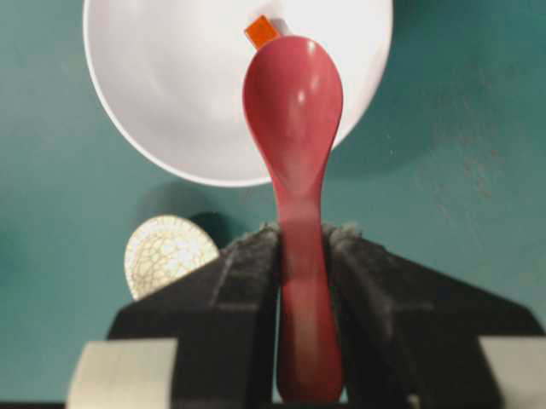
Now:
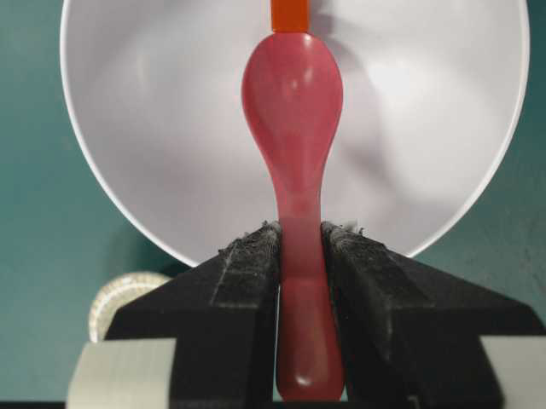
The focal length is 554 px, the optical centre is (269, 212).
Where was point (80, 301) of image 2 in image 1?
[121, 261]
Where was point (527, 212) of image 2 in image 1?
[458, 126]
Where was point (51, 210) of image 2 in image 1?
[95, 188]
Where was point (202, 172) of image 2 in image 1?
[196, 124]
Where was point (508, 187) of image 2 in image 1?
[437, 108]
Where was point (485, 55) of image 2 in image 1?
out of view
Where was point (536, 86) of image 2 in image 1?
[440, 25]
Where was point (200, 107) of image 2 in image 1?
[191, 79]
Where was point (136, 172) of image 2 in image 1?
[144, 121]
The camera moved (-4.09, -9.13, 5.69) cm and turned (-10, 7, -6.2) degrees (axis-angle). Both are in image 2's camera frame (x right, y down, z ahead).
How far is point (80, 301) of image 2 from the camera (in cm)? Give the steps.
Match in image 1: (121, 261)
Lens distortion: small
Corrected for the turn = (121, 261) rotated by (10, -7, 6.2) degrees = (46, 143)
Shift in y = 143 − 301 = -158 px
Pixels from centre = 143 − 212 = -69 px
Depth = (focal length × move down − pixels from centre × move ahead) ÷ shift = (554 × (-9.13) − (-69) × 5.69) ÷ (-158) = (-5058.02 − (-392.61)) ÷ (-158) = -4665.41 ÷ (-158) = 29.5 cm
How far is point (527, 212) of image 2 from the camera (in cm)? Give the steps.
Match in image 1: (458, 126)
Lens distortion: small
Corrected for the turn = (458, 126) rotated by (10, -7, 6.2) degrees = (404, 46)
Shift in y = 46 − 212 = -166 px
Pixels from centre = 46 − 212 = -166 px
Depth = (focal length × move down − pixels from centre × move ahead) ÷ shift = (554 × (-9.13) − (-166) × 5.69) ÷ (-166) = (-5058.02 − (-944.54)) ÷ (-166) = -4113.48 ÷ (-166) = 24.8 cm
